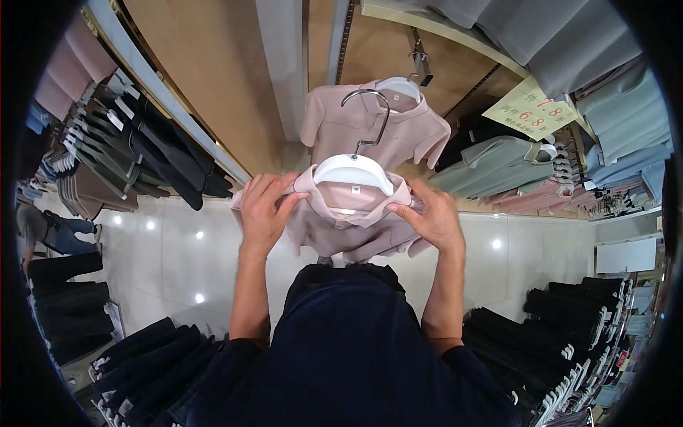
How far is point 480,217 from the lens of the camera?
1775 mm

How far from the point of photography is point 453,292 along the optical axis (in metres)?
0.342

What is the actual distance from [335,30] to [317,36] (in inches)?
2.57

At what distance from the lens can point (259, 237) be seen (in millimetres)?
315

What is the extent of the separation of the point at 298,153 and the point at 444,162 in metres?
1.068

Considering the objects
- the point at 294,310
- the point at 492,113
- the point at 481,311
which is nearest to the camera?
the point at 294,310

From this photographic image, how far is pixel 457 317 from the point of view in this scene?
350 mm

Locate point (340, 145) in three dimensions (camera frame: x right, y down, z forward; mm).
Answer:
(-27, -237, 807)

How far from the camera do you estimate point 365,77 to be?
0.764m

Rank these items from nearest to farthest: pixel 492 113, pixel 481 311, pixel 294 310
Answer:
pixel 294 310 < pixel 492 113 < pixel 481 311

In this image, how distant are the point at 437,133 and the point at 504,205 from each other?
4.590 ft

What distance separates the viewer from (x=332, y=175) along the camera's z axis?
295 mm

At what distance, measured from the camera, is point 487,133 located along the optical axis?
0.912m

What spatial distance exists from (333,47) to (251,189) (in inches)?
24.46

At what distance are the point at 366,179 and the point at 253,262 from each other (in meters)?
0.228

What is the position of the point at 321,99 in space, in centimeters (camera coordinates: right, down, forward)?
(-7.4, -30.7, 55.6)

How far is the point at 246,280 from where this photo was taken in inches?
13.15

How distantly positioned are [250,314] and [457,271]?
0.381 meters

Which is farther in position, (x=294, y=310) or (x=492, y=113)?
(x=492, y=113)

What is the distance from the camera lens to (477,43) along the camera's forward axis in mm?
252

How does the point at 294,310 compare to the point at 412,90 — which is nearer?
the point at 294,310

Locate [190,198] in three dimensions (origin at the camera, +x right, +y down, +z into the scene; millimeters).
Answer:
(-523, -31, 587)
